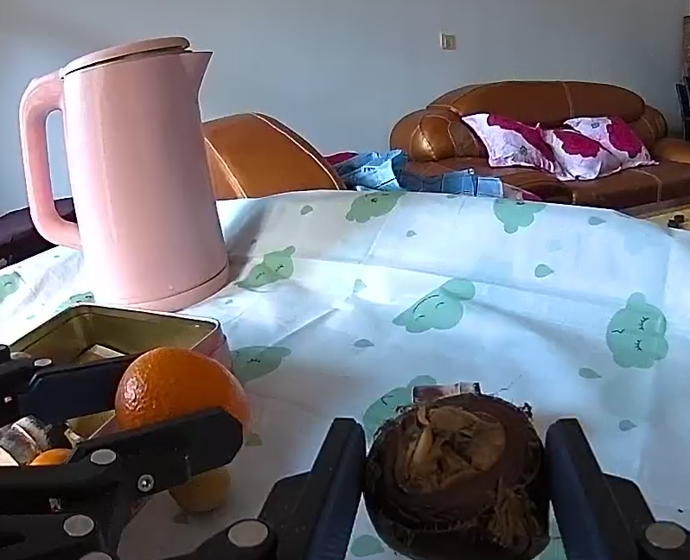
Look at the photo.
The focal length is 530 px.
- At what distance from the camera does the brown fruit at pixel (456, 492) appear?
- 0.10 meters.
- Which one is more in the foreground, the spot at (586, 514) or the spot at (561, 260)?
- The spot at (586, 514).
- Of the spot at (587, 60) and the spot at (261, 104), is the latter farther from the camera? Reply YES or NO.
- NO.
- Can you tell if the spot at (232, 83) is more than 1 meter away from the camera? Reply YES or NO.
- YES.
